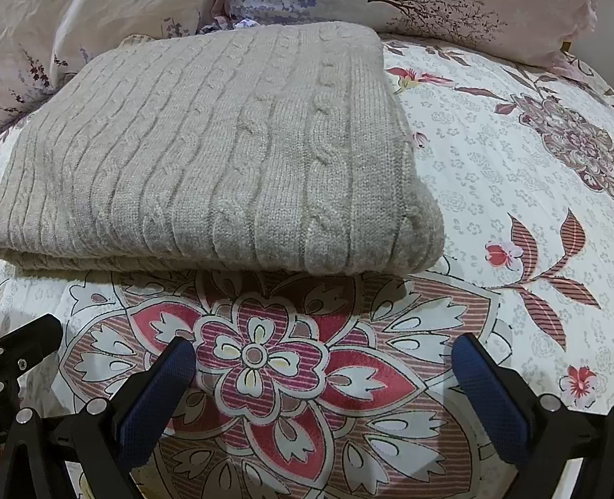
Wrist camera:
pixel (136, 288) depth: 12.2 cm.
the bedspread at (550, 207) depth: 13.6 cm.
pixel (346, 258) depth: 9.0 cm.
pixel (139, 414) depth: 6.6 cm.
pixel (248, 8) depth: 23.2 cm.
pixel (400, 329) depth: 10.9 cm.
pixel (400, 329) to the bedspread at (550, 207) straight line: 12.1 cm.
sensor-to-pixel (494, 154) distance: 15.6 cm.
